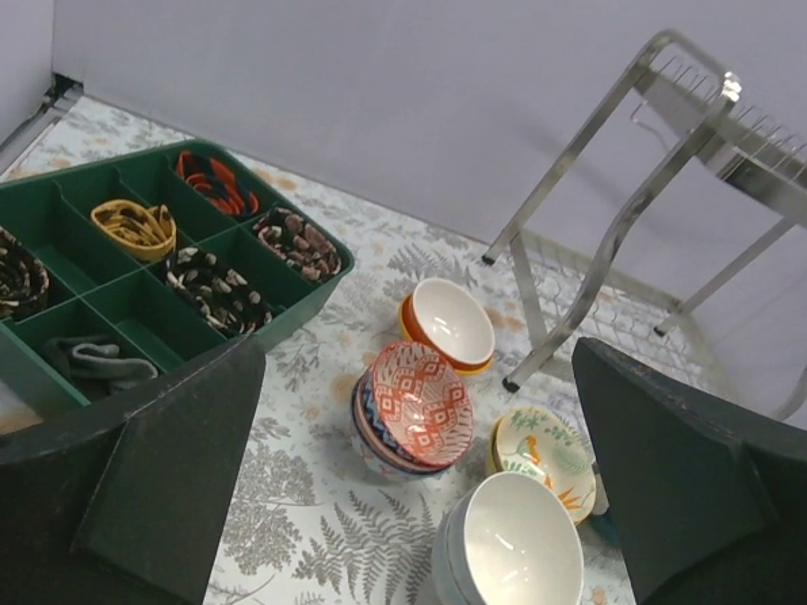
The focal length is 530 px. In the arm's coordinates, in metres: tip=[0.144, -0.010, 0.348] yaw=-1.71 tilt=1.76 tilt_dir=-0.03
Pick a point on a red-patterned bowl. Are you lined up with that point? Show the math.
Red-patterned bowl: at (423, 408)
Going straight down, the gripper lands: below the image
Offset right in the image ≈ 0.149 m
Offset up in the image ≈ 0.232 m
Image right, in the arm's axes = (cos(yaw), sin(yaw)) = (cos(-1.71), sin(-1.71)) = (-0.139, -0.990)
Image up, in the arm's axes = (-sin(yaw), cos(yaw)) = (0.990, -0.139)
Move = offset right × image right + offset up × image up = 0.149 × (-0.139, -0.990) + 0.232 × (0.990, -0.139) = (0.209, -0.180) m
Target = tip + move = (0.144, -0.010) + (0.209, -0.180) = (0.353, -0.190) m
Length of the move = √(0.209² + (-0.180)²) = 0.276 m
Lined up (within 0.02 m)? 0.276 ≥ 0.02, so no
